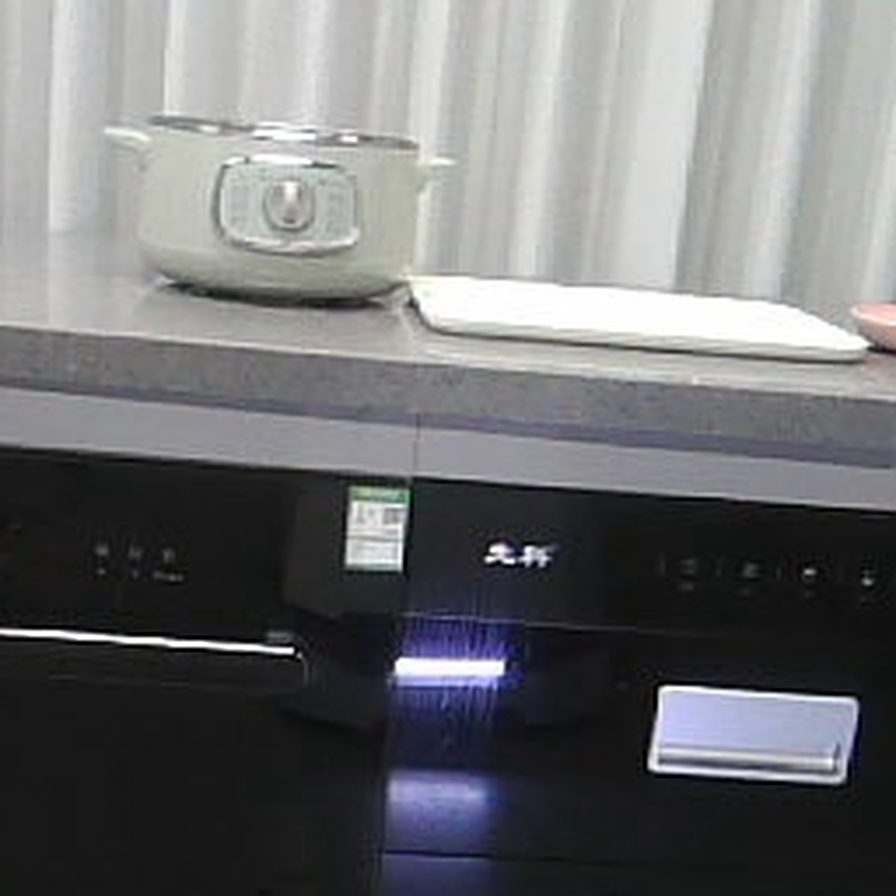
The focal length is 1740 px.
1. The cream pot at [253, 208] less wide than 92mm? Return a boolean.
False
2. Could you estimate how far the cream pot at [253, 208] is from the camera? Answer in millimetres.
1388
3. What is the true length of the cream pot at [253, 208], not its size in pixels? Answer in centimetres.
23.3
